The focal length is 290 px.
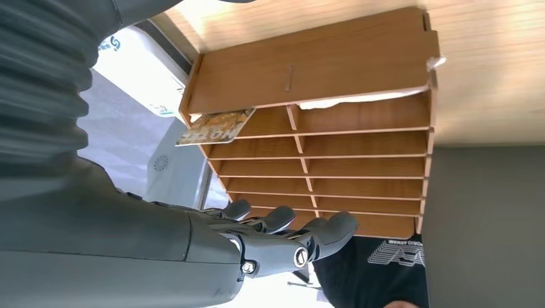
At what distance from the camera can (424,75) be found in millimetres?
181

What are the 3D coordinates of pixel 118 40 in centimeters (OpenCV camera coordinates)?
(-13.3, -9.8, 24.6)

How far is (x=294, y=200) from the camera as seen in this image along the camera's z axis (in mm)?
311

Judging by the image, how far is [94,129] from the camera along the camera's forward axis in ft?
8.067

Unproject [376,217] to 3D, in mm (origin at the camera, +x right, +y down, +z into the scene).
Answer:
(109, 66, 299)

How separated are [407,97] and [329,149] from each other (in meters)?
0.072

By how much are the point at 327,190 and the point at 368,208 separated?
4.4 centimetres

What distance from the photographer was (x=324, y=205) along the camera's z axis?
0.298 metres

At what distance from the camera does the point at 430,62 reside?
0.183 metres

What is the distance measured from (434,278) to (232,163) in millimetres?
250

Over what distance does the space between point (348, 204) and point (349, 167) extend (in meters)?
0.054

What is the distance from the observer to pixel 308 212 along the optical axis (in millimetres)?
317

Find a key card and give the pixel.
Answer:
(213, 126)

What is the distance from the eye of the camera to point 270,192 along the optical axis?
30.5cm

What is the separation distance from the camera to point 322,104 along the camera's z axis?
21.8cm
